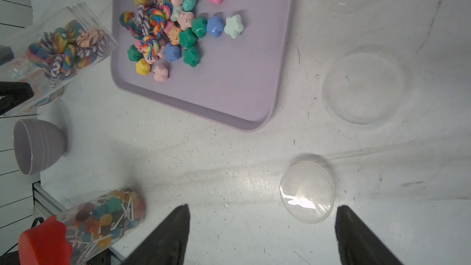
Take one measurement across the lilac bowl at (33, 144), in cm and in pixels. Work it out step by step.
Actual size ≈ 10.3 cm
Opposite edges: (40, 120), (40, 171)
Apparent size = 171 - 120 = 51 px
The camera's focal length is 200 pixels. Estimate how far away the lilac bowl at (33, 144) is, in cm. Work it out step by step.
Distance from the camera = focal length · actual size / apparent size = 200 · 10.3 / 51 = 40.4 cm
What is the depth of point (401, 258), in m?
0.176
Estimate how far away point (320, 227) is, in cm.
20.8
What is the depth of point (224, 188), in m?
0.262
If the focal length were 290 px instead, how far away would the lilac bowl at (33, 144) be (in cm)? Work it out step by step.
Distance from the camera = focal length · actual size / apparent size = 290 · 10.3 / 51 = 58.6 cm
